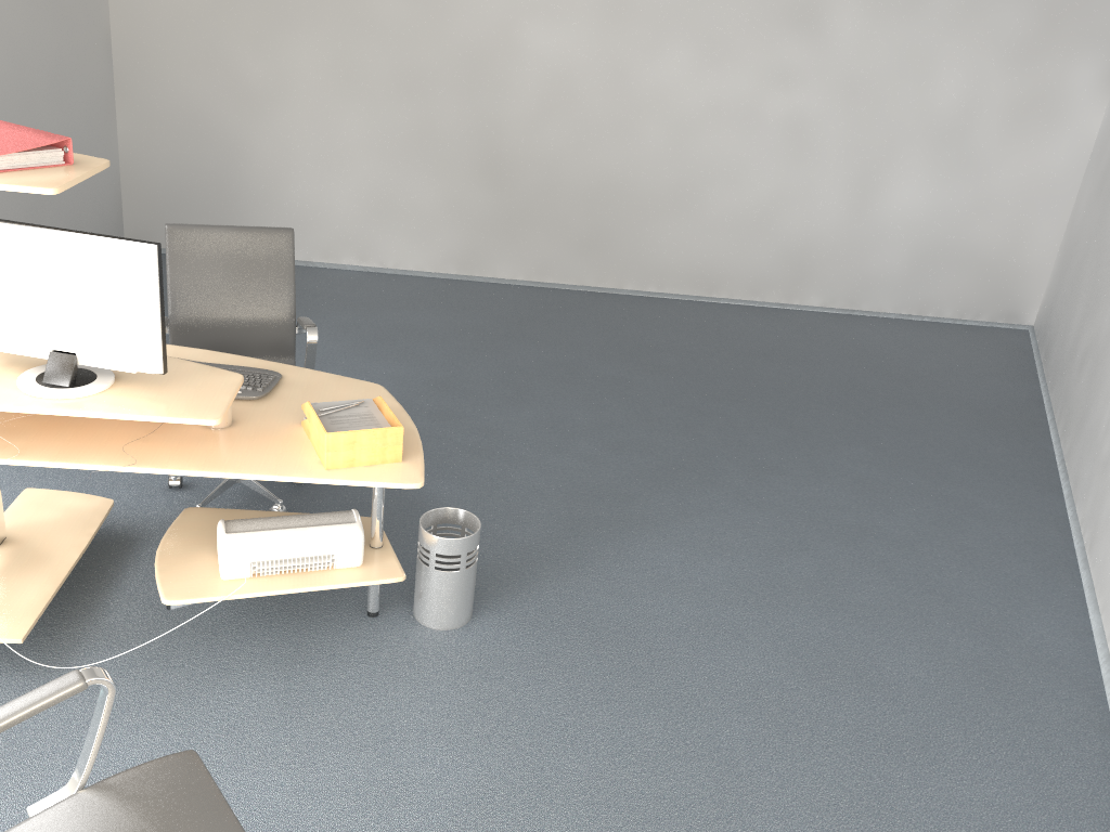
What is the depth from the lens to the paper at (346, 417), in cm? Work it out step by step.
Opposite edges: (311, 404), (390, 427)
Physical size across the line of sight ≈ 24.7 cm
Size in pixels = sqrt((390 - 311)^2 + (427 - 404)^2) = 82 px
Focal length ≈ 960 px
Depth = focal length * physical size / size in pixels = 960 * 24.7 / 82 = 289.2 cm
